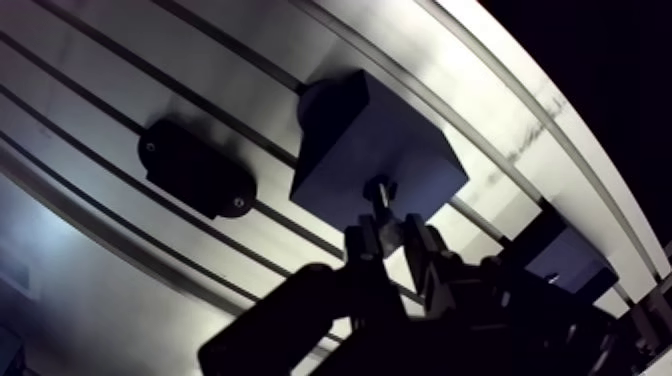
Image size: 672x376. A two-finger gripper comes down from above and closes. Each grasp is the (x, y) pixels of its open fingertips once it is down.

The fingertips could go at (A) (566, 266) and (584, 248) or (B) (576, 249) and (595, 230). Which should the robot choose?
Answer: B

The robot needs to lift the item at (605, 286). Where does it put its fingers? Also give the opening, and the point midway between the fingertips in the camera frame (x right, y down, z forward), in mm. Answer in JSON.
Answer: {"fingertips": [[532, 274], [586, 223]], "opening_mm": 72, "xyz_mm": [223, 54, 307]}

